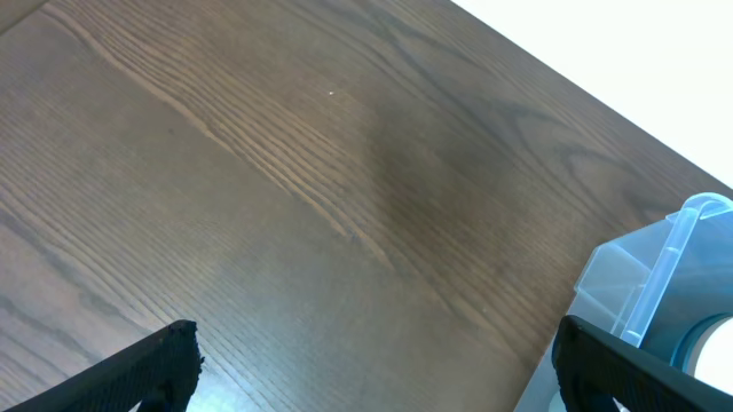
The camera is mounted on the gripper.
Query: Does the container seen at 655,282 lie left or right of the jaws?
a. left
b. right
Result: b
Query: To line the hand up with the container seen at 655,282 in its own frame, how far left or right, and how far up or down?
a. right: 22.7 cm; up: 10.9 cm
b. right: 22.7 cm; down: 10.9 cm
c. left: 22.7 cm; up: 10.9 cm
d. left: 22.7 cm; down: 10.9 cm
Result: b
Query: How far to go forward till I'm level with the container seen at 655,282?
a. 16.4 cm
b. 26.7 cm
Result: a
